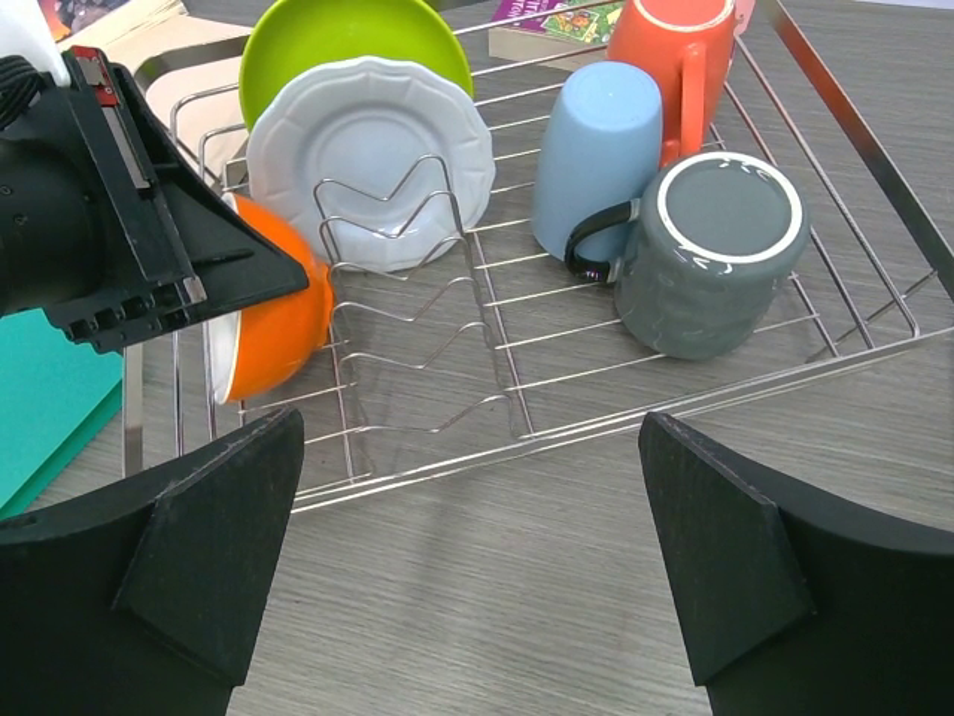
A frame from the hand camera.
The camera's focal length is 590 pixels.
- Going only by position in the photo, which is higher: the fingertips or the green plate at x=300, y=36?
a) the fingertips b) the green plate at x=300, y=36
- b
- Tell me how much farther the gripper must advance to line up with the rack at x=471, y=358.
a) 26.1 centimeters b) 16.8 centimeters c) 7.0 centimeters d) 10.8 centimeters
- b
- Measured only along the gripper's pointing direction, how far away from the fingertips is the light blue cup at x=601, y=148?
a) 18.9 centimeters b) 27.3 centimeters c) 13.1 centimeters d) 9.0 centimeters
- a
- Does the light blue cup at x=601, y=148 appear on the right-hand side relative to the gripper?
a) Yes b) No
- a
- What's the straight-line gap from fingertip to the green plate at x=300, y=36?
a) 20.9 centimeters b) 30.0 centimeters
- b
